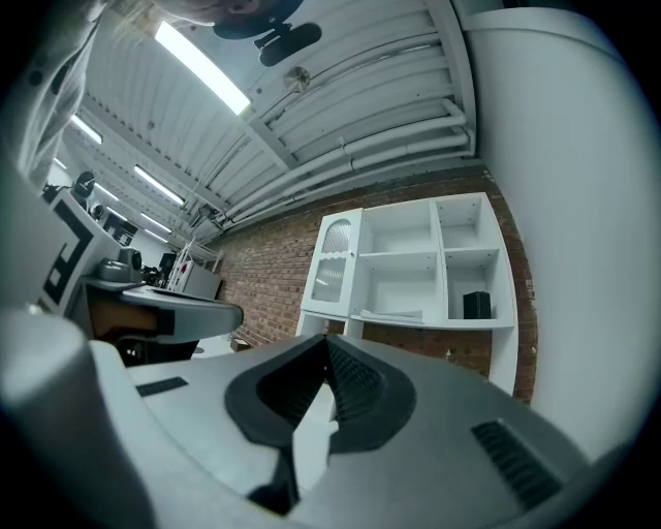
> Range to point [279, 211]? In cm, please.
Close to 222 cm.
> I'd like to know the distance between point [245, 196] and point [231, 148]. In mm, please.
Close to 1008 mm.
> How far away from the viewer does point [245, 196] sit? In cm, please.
I'd say 254 cm.
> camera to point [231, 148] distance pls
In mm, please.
Looks like 1626 mm.
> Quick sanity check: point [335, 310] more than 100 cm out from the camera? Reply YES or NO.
NO
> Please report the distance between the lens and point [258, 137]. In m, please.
It's about 1.30 m away.
